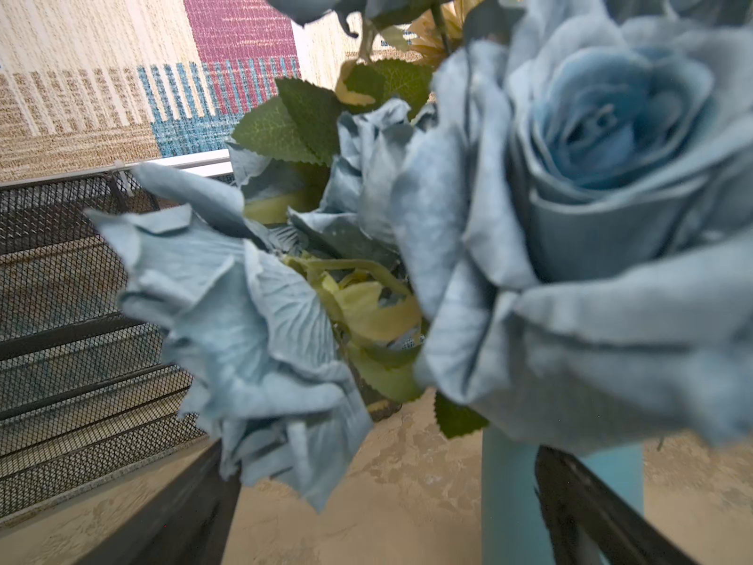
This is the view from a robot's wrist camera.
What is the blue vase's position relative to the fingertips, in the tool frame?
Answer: 65mm right, 96mm down, 26mm forward.
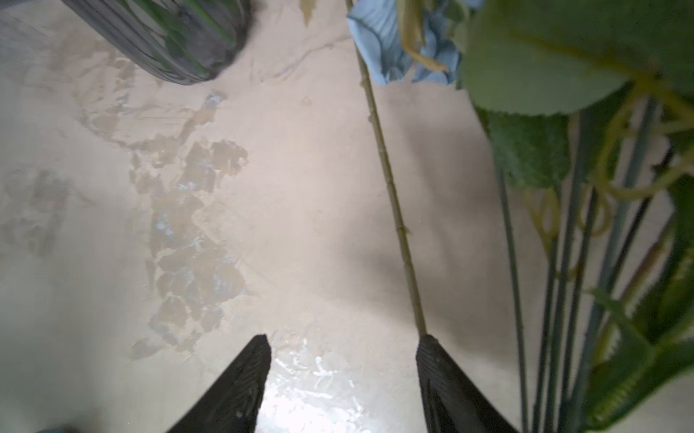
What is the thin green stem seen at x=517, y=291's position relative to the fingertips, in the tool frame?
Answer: 83mm right, 5mm up, 27mm forward.
